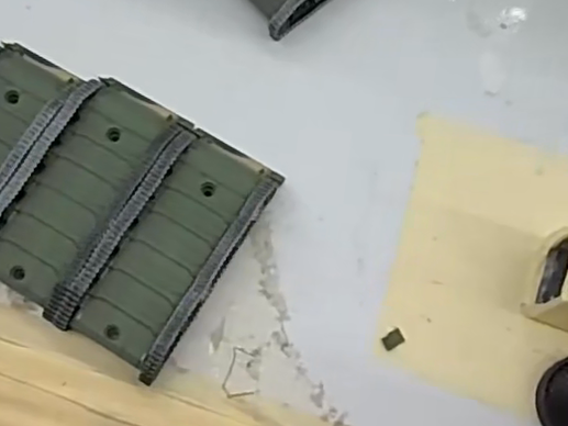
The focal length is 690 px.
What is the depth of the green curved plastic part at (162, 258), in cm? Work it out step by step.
Edge pixels: (237, 151), (109, 350)
Real span ≈ 9.2 cm
Span in the image = sqrt((237 - 109)^2 + (350 - 151)^2) = 237 px
Depth = focal length * real span / span in the image = 690 * 9.2 / 237 = 26.8 cm
